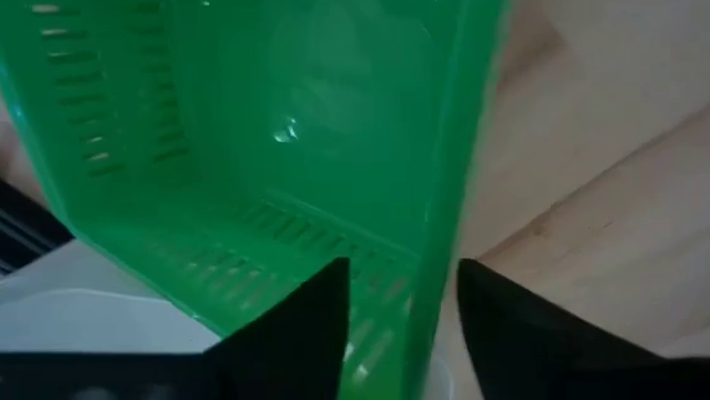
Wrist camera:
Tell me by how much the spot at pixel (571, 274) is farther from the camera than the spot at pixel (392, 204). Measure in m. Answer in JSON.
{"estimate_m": 0.048}
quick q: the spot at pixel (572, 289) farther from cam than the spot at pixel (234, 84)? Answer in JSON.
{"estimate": true}
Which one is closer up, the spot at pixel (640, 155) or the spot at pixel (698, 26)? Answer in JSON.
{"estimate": "spot at pixel (698, 26)"}
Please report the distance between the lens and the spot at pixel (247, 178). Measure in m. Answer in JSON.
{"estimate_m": 0.232}
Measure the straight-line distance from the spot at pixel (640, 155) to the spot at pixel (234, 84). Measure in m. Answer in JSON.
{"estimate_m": 0.216}
